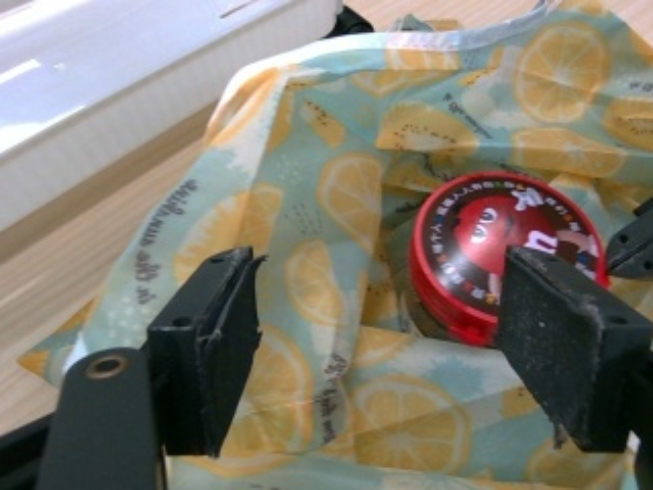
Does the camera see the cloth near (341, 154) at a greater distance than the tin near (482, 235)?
Yes

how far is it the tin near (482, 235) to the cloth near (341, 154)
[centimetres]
Approximately 7.0 cm

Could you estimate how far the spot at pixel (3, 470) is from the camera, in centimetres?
Approximately 6.0 cm

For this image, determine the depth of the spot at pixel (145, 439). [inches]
Approximately 2.0 in

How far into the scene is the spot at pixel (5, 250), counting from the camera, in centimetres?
Approximately 25.5 cm

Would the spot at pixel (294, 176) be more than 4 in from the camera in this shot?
Yes

